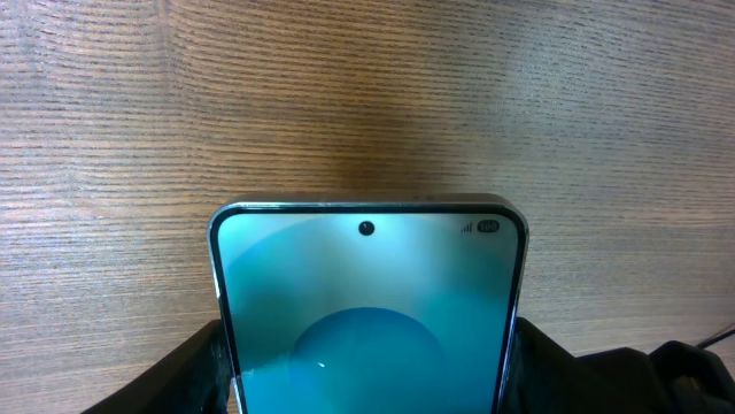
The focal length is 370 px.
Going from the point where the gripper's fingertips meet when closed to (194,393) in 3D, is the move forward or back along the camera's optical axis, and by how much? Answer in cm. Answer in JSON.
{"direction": "back", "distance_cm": 1.8}

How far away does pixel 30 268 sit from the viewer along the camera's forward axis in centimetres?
14.7

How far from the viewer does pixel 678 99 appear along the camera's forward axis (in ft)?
0.57

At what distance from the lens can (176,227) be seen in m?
0.15

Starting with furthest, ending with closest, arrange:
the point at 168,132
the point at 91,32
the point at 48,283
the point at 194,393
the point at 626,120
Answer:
1. the point at 626,120
2. the point at 48,283
3. the point at 168,132
4. the point at 91,32
5. the point at 194,393

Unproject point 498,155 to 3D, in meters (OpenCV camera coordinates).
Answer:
(0.059, -0.024, 0.169)

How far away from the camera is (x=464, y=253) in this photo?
0.272 feet

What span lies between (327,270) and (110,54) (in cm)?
9.8

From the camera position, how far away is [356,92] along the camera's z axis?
13.8 centimetres

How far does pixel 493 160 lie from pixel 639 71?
7.3cm

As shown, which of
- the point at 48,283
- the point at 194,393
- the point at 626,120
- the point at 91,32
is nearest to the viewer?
the point at 194,393

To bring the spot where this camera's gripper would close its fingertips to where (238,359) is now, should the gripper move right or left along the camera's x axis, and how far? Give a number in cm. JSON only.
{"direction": "left", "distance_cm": 3.1}

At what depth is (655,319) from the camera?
289 mm

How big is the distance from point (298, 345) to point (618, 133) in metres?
0.18

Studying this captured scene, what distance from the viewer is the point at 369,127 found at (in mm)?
147

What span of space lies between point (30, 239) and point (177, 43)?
0.319 feet

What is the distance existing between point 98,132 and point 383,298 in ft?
0.37

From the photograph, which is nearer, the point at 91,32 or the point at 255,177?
the point at 91,32

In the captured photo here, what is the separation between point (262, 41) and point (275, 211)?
0.07 meters

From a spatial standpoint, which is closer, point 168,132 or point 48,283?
point 168,132

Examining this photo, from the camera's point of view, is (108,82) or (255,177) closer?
(108,82)

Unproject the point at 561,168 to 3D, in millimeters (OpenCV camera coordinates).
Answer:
(94, -19, 182)

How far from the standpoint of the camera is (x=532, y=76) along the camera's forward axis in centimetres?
15.1

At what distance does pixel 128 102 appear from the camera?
0.12 metres

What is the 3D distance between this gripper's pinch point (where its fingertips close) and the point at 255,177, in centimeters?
8.2

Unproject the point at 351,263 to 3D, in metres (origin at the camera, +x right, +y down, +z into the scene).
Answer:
(-0.004, 0.012, 0.083)

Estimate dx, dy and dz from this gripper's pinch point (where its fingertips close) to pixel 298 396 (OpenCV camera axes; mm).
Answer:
(-17, 15, 0)
